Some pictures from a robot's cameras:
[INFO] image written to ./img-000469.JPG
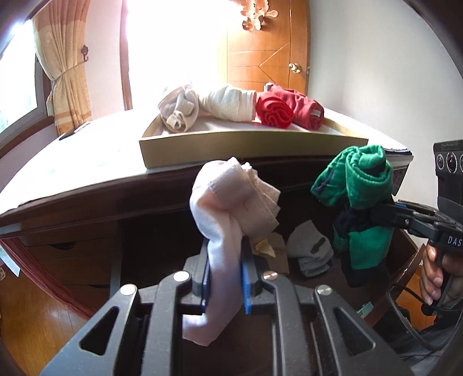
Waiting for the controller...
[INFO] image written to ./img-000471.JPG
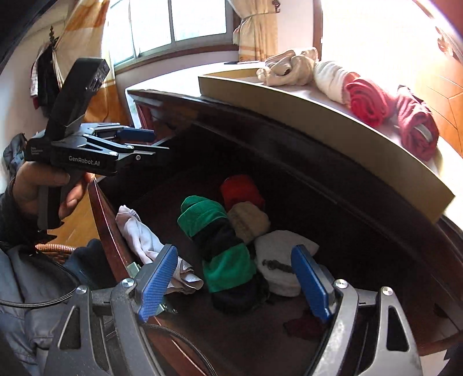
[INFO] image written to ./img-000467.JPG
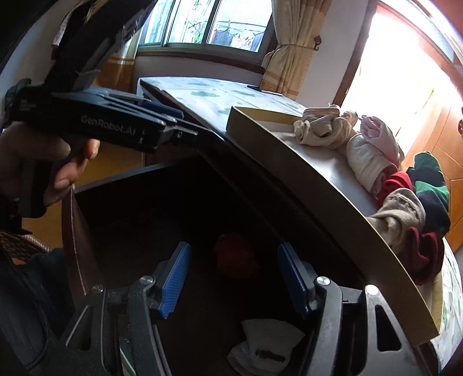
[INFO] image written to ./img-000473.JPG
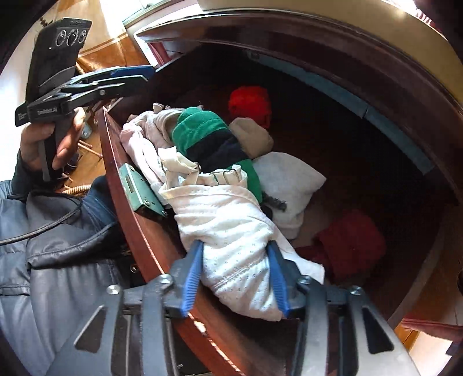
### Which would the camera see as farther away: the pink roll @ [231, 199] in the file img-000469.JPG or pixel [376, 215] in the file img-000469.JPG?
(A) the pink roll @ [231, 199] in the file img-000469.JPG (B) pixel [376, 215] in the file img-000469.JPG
B

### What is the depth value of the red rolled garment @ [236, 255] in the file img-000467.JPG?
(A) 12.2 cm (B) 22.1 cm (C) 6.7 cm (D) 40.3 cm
B

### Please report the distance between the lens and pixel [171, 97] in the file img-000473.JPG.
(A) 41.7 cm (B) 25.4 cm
B

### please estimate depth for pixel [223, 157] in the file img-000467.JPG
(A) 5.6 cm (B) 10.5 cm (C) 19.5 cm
C

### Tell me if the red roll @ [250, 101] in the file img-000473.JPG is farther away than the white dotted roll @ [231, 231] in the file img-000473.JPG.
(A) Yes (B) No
A

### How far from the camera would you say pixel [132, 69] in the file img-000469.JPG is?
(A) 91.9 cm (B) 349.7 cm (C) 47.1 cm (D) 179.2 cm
A

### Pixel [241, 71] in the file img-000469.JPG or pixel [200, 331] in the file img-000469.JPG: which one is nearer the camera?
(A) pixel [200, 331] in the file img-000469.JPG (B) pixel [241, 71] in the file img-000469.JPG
A

